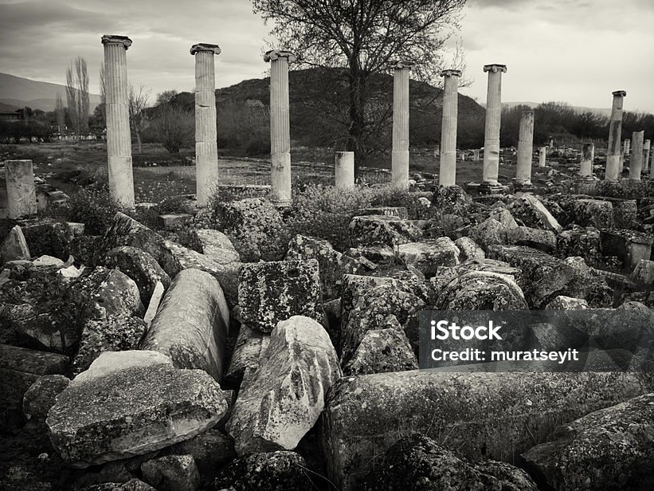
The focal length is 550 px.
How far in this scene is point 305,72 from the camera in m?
22.6

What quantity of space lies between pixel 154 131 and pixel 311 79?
33432 mm

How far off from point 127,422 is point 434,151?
4123 centimetres

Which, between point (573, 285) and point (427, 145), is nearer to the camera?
point (573, 285)

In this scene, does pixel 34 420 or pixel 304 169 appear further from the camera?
pixel 304 169

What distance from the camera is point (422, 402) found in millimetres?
4049

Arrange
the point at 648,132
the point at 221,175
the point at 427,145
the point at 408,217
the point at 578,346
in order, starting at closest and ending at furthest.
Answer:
1. the point at 578,346
2. the point at 408,217
3. the point at 221,175
4. the point at 427,145
5. the point at 648,132

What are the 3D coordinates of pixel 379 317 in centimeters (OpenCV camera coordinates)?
(54, 73, 563)

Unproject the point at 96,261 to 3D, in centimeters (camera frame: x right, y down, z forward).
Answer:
(-297, 21, 723)

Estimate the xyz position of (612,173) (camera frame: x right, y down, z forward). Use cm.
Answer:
(1571, -397, 3022)

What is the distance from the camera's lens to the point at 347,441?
385cm

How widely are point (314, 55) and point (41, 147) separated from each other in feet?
91.9

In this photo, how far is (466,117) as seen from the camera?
53.4m

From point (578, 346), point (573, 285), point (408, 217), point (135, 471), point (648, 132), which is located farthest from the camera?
point (648, 132)

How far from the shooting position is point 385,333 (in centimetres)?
508

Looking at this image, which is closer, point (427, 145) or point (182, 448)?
point (182, 448)

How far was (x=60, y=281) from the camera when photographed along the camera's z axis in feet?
21.1

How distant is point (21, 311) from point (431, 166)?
3367 centimetres

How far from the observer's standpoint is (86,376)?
14.2 feet

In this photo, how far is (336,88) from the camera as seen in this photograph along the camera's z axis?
22338mm

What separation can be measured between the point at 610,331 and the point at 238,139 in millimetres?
44671

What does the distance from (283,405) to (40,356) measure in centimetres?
268

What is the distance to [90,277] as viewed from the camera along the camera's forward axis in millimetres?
5953
